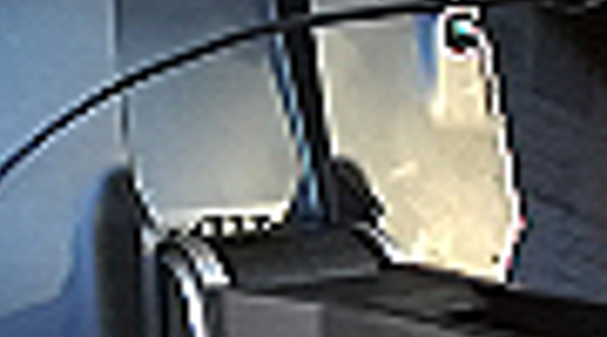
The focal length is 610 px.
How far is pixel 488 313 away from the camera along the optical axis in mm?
339

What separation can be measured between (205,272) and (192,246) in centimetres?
2.7

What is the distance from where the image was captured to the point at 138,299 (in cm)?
41.0

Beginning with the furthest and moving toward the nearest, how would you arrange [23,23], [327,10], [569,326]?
[327,10] > [23,23] > [569,326]

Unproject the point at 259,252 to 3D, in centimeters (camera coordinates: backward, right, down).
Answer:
(-40.3, -3.0, 5.6)

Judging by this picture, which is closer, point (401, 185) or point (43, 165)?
point (43, 165)

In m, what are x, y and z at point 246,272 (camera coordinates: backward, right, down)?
(-0.386, -0.037, 0.067)

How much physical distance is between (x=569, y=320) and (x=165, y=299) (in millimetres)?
232

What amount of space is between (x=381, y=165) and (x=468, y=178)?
113 millimetres

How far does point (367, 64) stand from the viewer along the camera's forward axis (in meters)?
0.605

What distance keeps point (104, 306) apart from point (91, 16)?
0.223 m

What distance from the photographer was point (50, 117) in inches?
16.57

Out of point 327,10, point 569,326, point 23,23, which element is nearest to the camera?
point 569,326

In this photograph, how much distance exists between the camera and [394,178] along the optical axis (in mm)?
595

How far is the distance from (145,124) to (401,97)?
261mm

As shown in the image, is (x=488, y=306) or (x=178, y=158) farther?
(x=178, y=158)

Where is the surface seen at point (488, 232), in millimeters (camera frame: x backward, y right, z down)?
(-652, 183, 65)

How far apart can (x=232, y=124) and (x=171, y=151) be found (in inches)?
2.67

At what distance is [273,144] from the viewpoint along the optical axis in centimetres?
56.2

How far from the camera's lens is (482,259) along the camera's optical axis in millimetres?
640

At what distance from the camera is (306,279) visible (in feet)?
1.307

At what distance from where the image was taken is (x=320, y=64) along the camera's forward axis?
1.879 feet

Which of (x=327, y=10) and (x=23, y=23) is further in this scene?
(x=327, y=10)
